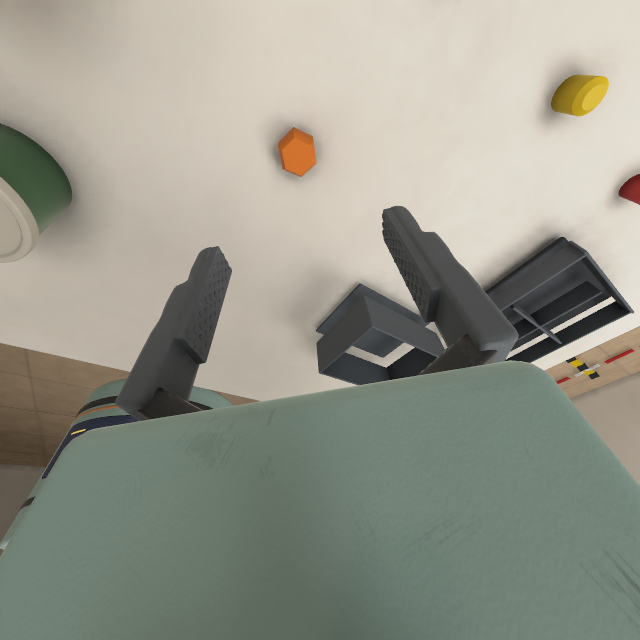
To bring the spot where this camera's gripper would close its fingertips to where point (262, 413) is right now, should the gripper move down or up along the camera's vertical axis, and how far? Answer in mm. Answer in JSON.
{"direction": "down", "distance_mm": 55}

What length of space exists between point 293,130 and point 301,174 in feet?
0.10

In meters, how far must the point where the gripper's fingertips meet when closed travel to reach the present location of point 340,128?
0.16

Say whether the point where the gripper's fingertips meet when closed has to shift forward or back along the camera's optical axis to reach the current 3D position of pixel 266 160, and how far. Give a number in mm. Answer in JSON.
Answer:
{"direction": "forward", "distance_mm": 108}

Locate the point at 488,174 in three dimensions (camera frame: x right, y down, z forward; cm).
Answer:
(17.1, -14.8, 26.0)

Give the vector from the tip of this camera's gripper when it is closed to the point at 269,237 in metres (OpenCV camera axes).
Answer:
(-0.049, -0.055, 0.163)

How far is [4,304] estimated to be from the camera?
0.33m

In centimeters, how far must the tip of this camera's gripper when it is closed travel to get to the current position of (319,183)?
15.9

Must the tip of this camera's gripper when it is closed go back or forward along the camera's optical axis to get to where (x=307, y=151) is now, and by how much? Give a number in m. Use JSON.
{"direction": "forward", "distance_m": 0.087}

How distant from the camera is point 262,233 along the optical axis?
0.943ft

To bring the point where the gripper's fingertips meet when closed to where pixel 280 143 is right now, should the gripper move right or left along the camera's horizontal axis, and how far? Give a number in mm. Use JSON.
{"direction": "left", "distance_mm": 25}

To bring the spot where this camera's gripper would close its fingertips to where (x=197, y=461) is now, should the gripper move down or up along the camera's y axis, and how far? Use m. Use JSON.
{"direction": "down", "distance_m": 0.061}

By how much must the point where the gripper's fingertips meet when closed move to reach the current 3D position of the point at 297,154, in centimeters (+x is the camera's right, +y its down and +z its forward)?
(-1.0, -10.1, 8.8)

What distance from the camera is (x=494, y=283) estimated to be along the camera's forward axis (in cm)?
36.6

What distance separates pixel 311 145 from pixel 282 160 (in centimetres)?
2.8

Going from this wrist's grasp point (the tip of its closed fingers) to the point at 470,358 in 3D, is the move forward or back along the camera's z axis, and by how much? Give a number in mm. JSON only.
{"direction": "back", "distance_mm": 67}

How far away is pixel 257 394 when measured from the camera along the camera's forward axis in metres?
0.54

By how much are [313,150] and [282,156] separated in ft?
0.09

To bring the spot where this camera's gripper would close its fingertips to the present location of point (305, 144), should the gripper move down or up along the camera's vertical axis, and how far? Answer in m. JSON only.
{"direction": "up", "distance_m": 0.106}

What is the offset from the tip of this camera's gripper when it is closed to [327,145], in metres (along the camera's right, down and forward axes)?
(0.016, -0.119, 0.103)
